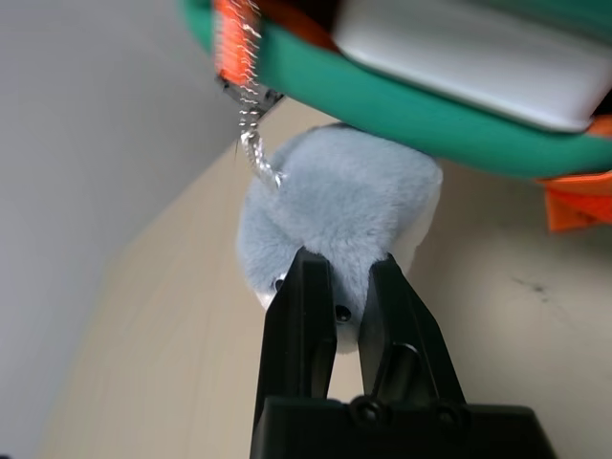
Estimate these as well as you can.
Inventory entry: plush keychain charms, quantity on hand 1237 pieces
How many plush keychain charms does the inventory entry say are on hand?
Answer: The entry lists 1237 pieces on hand.
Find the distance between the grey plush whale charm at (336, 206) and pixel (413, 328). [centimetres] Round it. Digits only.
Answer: 5
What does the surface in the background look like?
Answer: A plain beige surface
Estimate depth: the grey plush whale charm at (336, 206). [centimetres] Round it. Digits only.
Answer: 12
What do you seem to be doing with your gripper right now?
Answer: Gripping a small plush charm
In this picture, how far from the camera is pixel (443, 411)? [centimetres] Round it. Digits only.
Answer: 6
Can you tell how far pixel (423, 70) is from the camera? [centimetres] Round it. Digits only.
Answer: 10
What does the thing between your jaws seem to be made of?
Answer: Soft, fuzzy plush fabric
